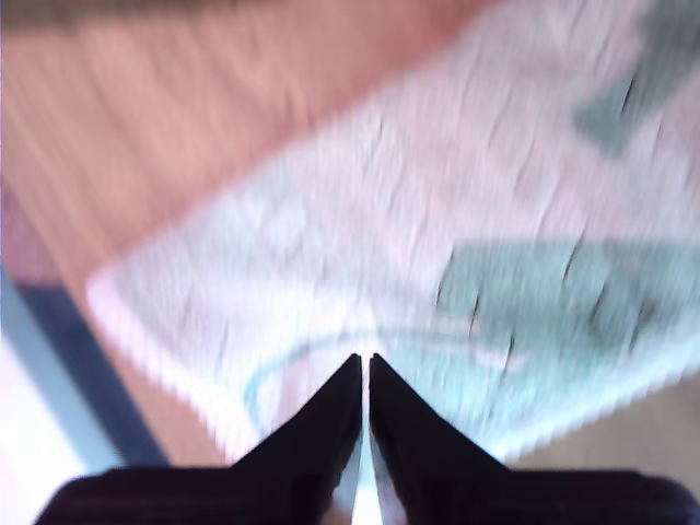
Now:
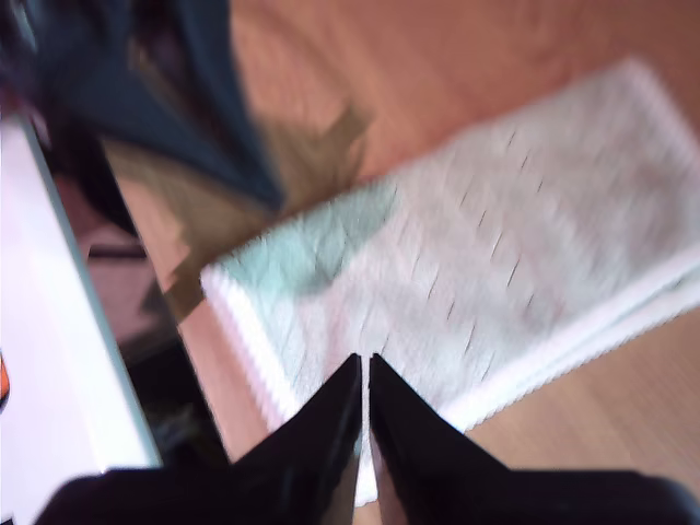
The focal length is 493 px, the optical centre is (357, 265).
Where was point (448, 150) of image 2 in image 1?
[470, 36]
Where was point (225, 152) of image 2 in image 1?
out of view
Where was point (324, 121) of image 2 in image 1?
[262, 10]
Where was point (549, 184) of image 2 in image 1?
[649, 80]
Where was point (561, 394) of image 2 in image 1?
[638, 436]
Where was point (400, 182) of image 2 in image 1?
[389, 107]
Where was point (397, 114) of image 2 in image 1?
out of view
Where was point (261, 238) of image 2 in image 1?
[190, 224]
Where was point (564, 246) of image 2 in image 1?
[667, 198]
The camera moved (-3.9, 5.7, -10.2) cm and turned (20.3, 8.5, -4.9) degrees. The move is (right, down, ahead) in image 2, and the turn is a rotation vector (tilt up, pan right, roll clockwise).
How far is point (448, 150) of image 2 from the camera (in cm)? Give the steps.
Match in image 1: (470, 36)
Lens distortion: small
Without the rotation = (470, 36) rotated by (-20.3, -8.5, 4.9) degrees = (398, 234)
Shift in y = 234 - 150 = 84 px
Pixels from centre = 234 - 265 = -31 px
Depth = (focal length * move down - pixels from centre * move ahead) / shift = (493 * 5.7 - (-31) * (-10.2)) / 84 = (2810.1 - 316.2) / 84 = 2493.9 / 84 = 29.7 cm
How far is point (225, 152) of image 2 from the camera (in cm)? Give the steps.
Match in image 1: out of view, so can't triangulate
Depth: about 17.8 cm
